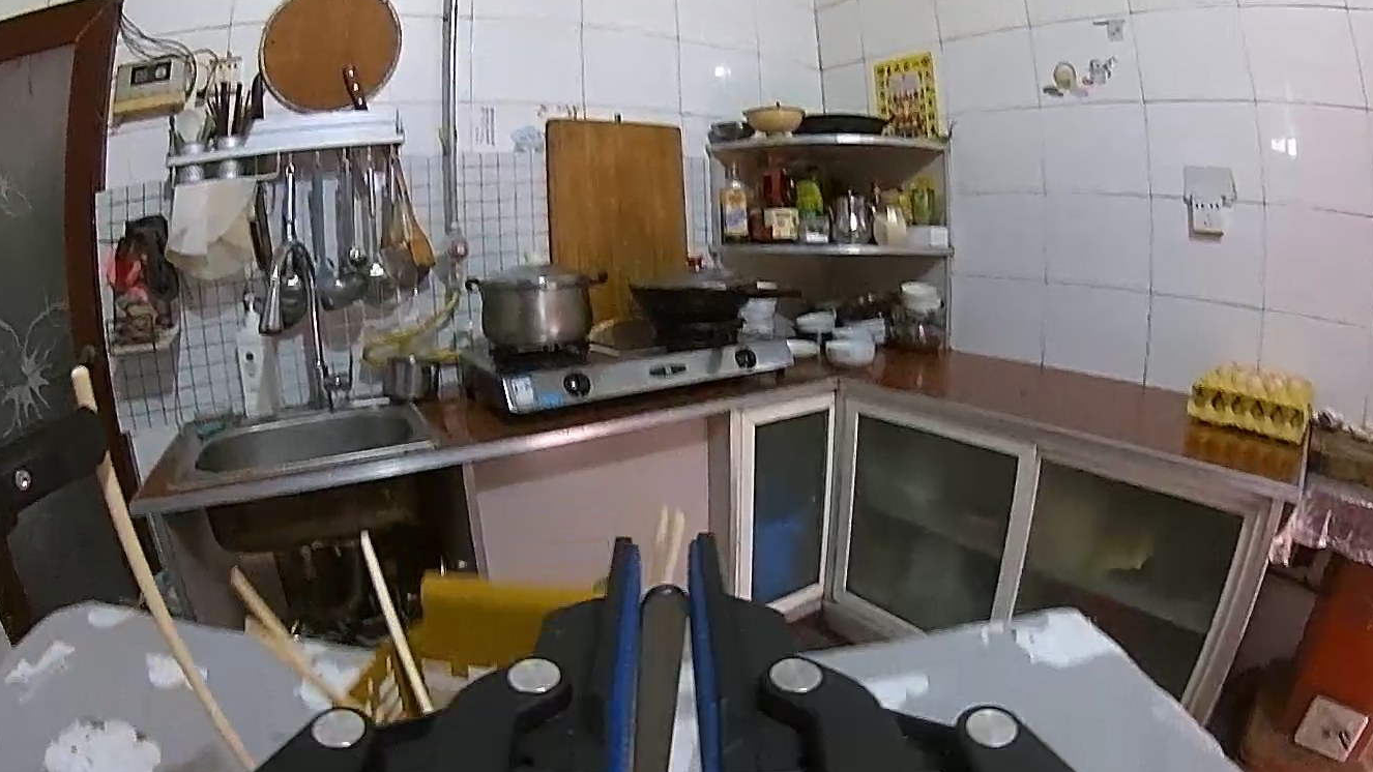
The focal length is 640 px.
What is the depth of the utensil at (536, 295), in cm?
132.6
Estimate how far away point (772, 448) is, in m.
1.46
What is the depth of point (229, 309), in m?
1.27
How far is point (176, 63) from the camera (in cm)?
104.4
